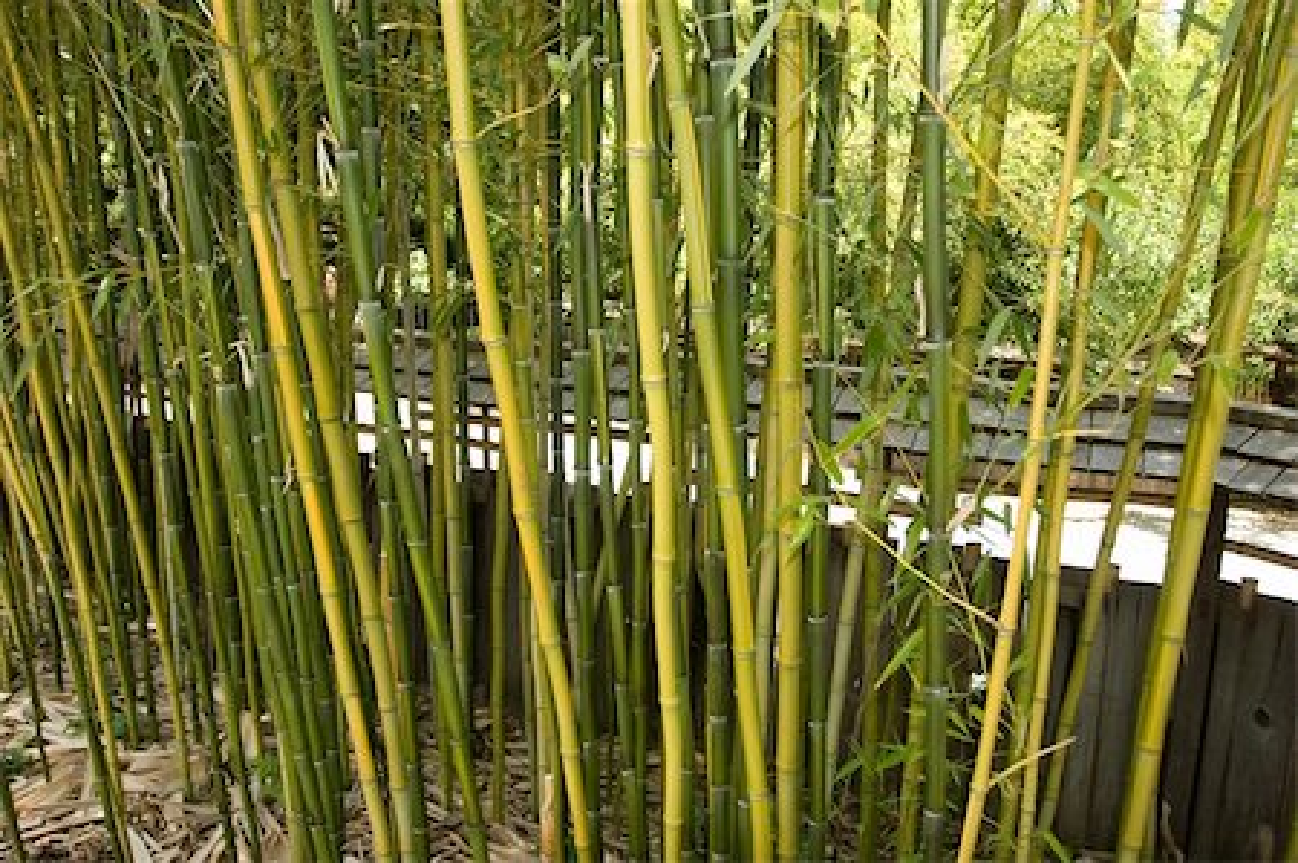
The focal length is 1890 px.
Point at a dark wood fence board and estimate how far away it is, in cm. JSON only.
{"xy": [1085, 743], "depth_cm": 420.0}
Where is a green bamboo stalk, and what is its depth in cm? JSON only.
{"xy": [1071, 414], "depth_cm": 284.7}
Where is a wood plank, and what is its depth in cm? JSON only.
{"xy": [1195, 676], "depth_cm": 407.9}
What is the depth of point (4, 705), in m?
4.729
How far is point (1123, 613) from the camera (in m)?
4.098
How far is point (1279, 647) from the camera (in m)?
3.974
